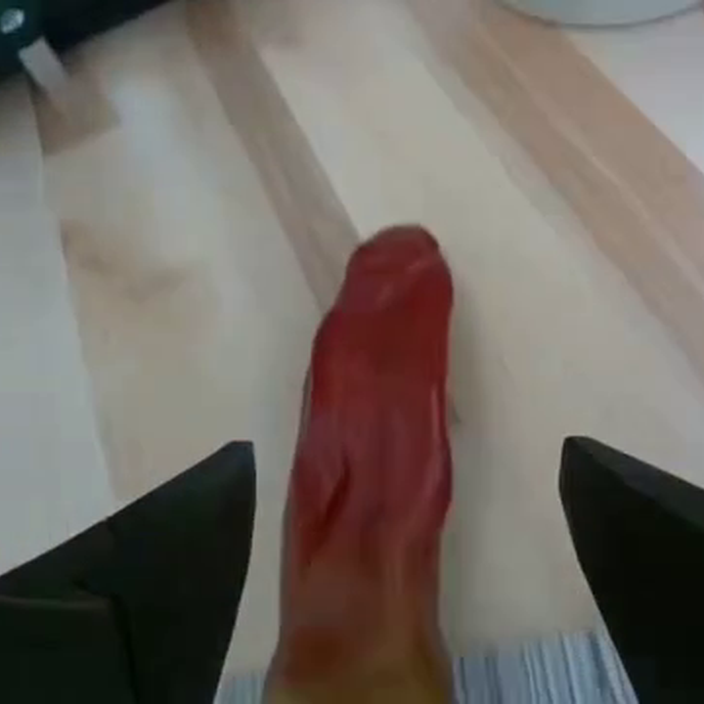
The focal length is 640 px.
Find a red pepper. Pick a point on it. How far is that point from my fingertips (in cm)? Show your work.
Where the fingertips would meet: at (407, 469), depth ≈ 11.0 cm
Red pepper: at (362, 654), depth ≈ 11.5 cm
Forward = object depth − fingertip depth = 11.5 − 11.0 = 0.5 cm
Right of the fingertips ≈ -0.7 cm
Down from the fingertips ≈ 3.5 cm
Total distance = √(forward² + right² + down²) = √(0.5² + (-0.7)² + 3.5²) = 3.6 cm
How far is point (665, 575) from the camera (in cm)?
7.7
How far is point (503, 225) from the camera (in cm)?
17.4
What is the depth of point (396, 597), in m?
0.119
